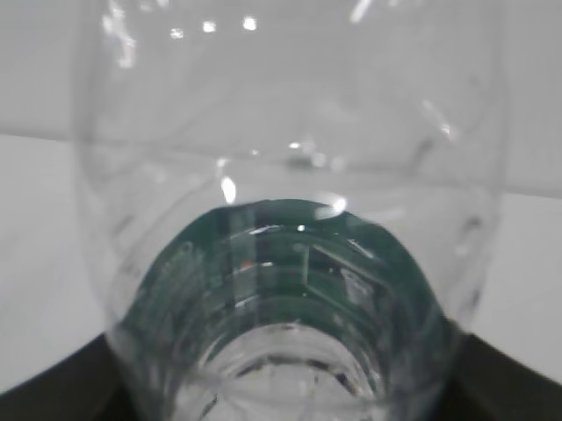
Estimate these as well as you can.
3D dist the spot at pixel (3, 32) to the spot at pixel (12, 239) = 33.4 cm
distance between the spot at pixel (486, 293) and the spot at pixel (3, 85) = 71.9 cm
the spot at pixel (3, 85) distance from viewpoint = 66.8 cm
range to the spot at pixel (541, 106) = 49.3 cm
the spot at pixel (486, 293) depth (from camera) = 38.3 cm
